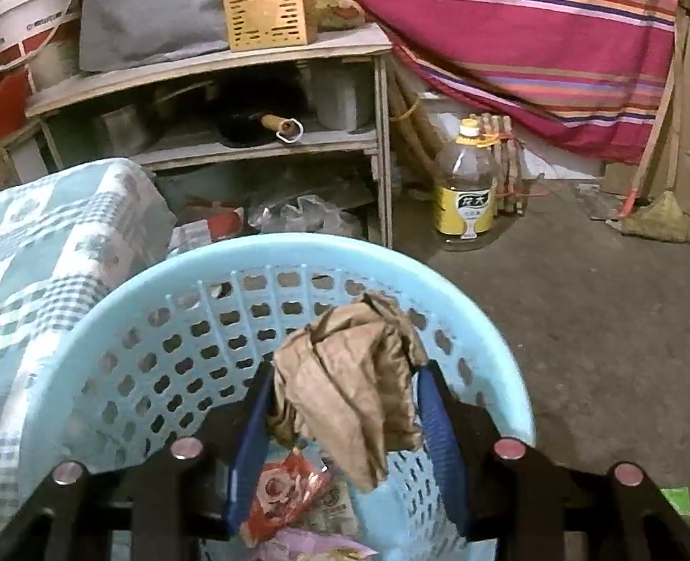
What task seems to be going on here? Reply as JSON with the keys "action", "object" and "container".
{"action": "putting in or taking out", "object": "crumpled brown paper", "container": "light blue plastic basket"}
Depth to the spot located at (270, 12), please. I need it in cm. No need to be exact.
60 cm
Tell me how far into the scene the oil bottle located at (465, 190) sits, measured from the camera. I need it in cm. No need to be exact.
95 cm
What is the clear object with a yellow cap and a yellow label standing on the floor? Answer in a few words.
A plastic bottle, likely cooking oil
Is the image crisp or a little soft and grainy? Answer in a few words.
A little soft and grainy
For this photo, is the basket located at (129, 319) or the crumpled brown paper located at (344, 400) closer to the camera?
The crumpled brown paper
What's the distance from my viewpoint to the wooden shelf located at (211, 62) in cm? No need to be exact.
62 cm
